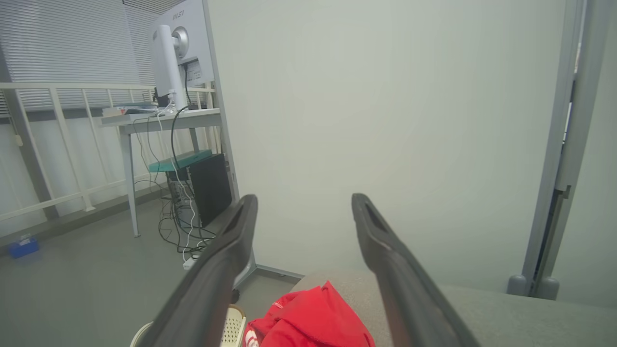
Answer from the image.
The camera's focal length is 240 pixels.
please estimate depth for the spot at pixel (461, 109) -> 57.9 centimeters
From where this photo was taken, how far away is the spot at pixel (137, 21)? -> 205.7 centimeters
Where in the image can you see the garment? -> (313, 318)
